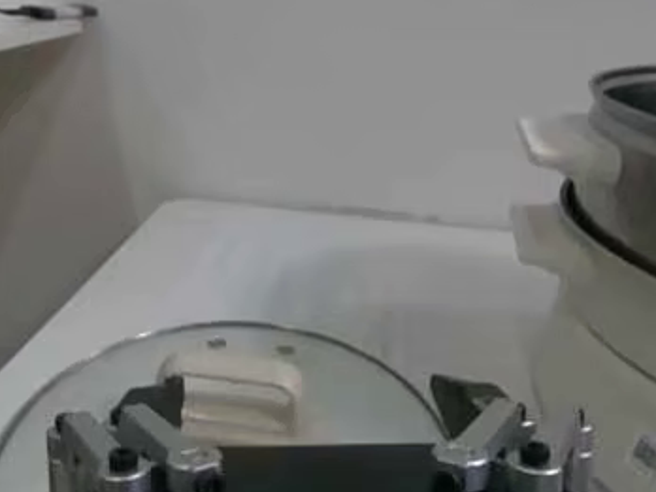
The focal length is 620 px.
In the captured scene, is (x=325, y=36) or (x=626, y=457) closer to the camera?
(x=626, y=457)

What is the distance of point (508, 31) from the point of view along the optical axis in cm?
64.7

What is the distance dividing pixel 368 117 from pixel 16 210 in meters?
0.491

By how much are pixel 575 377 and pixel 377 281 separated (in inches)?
9.58

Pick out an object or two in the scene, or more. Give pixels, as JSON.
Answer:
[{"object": "round glass lid", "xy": [234, 383]}]

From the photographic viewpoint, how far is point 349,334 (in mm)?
515

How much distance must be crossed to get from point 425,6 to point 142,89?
13.19 inches

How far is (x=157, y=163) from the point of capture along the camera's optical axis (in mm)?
757

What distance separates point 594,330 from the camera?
0.365 metres

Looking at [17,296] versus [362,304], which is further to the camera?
[17,296]

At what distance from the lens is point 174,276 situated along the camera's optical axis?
0.582 metres

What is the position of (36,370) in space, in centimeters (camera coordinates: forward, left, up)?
(44.1, 21.6, -9.2)

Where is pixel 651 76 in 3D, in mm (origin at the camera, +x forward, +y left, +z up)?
(447, -224, 118)

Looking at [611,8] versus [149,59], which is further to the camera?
[149,59]

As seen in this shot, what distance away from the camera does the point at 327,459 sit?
176 millimetres

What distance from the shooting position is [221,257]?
2.038 feet

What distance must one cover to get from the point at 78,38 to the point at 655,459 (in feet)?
2.272

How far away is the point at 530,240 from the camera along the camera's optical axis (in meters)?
0.385
